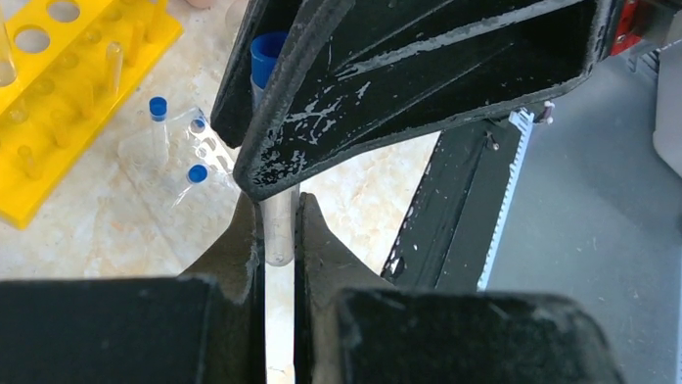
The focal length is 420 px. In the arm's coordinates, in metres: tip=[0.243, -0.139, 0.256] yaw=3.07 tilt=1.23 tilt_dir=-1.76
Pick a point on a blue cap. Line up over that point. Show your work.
Blue cap: at (265, 46)
Spot straight below the gripper: (282, 203)
Offset right in the image ≈ -0.026 m
Offset up in the image ≈ 0.020 m
Image right, in the arm's axes = (cos(yaw), sin(yaw)) = (cos(3.07), sin(3.07)) = (-0.997, 0.072)
Image up, in the arm's axes = (-sin(yaw), cos(yaw)) = (-0.072, -0.997)
Move = offset right × image right + offset up × image up = -0.026 × (-0.997, 0.072) + 0.020 × (-0.072, -0.997) = (0.024, -0.022) m
Goal = tip + move = (0.243, -0.139) + (0.024, -0.022) = (0.267, -0.161) m
Distance to move = √(0.024² + (-0.022)²) = 0.033 m
Already lined up (within 0.02 m)? 0.033 ≥ 0.02, so no
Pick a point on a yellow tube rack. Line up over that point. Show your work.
Yellow tube rack: at (3, 156)
Spot straight below the gripper: (282, 203)
Offset right in the image ≈ -0.152 m
Offset up in the image ≈ 0.070 m
Image right, in the arm's axes = (cos(yaw), sin(yaw)) = (cos(3.07), sin(3.07)) = (-0.997, 0.072)
Image up, in the arm's axes = (-sin(yaw), cos(yaw)) = (-0.072, -0.997)
Move = offset right × image right + offset up × image up = -0.152 × (-0.997, 0.072) + 0.070 × (-0.072, -0.997) = (0.147, -0.081) m
Goal = tip + move = (0.243, -0.139) + (0.147, -0.081) = (0.390, -0.220) m
Distance to move = √(0.147² + (-0.081)²) = 0.168 m
Already lined up (within 0.02 m)? 0.168 ≥ 0.02, so no
